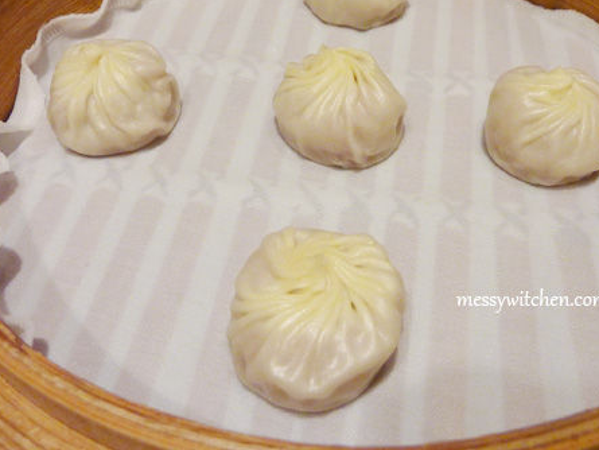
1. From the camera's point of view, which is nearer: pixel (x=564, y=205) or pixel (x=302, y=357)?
pixel (x=302, y=357)
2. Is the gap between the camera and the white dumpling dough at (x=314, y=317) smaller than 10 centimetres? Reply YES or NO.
NO
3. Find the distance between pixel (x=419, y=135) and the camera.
about 28.5 centimetres
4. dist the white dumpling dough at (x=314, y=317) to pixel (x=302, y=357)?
about 1.0 centimetres
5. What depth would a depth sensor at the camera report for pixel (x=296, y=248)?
about 23.6 centimetres
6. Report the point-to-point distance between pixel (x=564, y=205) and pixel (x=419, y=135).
about 5.0 centimetres
